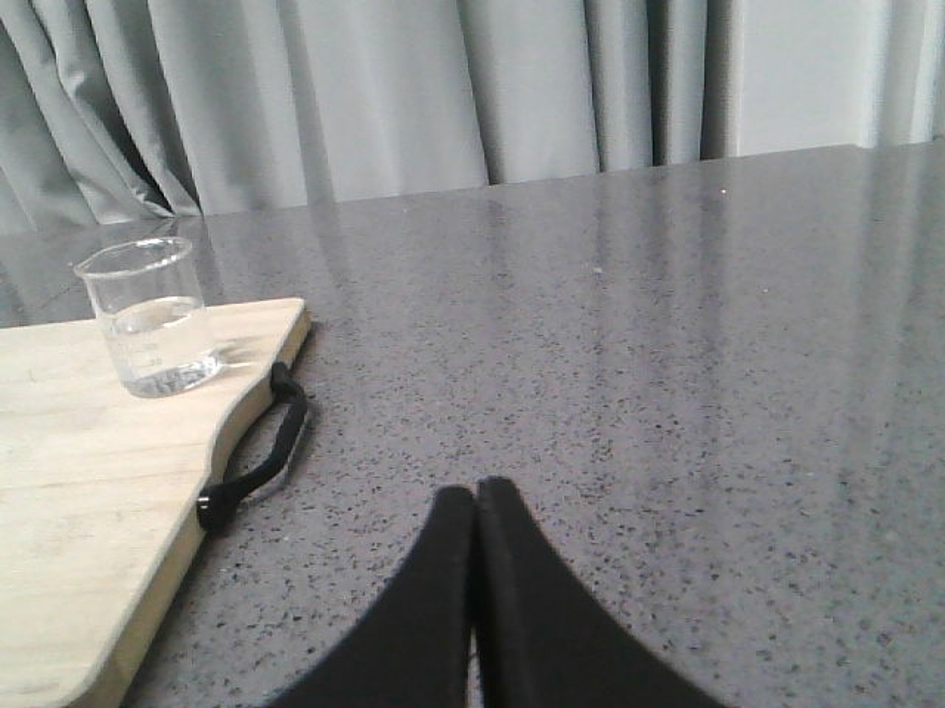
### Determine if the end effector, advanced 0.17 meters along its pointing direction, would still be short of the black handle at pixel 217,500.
no

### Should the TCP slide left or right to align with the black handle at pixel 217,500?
left

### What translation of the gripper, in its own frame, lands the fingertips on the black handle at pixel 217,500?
0.091 meters left, then 0.074 meters down, then 0.125 meters forward

